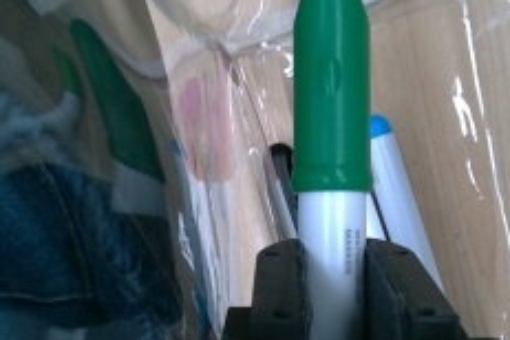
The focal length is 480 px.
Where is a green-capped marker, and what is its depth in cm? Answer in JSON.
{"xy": [332, 146], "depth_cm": 10.7}
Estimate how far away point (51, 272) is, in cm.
22.4
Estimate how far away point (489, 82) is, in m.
0.20
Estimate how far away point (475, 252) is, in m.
0.21
